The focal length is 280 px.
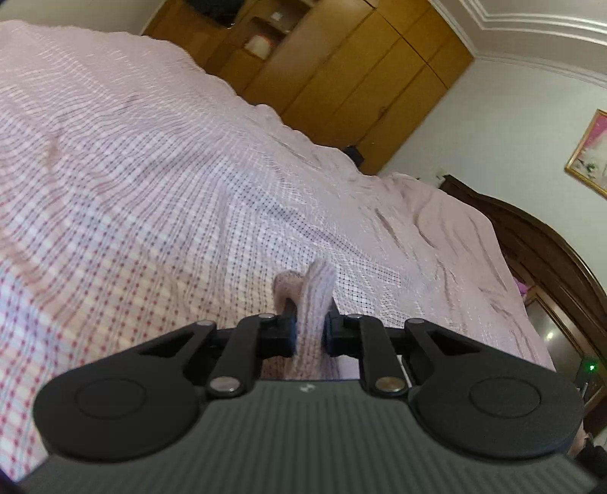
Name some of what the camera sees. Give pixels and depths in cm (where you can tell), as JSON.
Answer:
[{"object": "dark headboard", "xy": [549, 258], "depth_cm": 131.4}, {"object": "pale pink ribbed knit garment", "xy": [312, 304]}, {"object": "pink checked bedspread", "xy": [151, 182]}]

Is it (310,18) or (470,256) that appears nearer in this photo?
(470,256)

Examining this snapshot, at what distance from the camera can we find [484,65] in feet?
8.67

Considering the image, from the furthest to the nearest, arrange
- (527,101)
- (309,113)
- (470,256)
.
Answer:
(309,113)
(527,101)
(470,256)

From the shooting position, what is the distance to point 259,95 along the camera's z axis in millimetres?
2744

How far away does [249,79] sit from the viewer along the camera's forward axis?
2675 mm

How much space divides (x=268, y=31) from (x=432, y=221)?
305.0cm

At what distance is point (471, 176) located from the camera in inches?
93.23

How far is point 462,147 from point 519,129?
0.71m

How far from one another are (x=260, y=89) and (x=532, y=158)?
2.79 m

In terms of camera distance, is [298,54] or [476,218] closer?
[476,218]

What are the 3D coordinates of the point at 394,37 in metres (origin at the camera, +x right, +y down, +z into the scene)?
(1.027, -2.520, 2.603)

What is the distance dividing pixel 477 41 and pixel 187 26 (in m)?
3.80

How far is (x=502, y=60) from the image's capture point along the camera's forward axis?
94.46 inches

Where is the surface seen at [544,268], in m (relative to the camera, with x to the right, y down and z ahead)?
(1.487, 0.131, 1.332)

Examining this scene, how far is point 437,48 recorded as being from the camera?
2740 mm

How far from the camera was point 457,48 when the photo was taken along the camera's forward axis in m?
2.76

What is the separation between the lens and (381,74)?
284.6cm
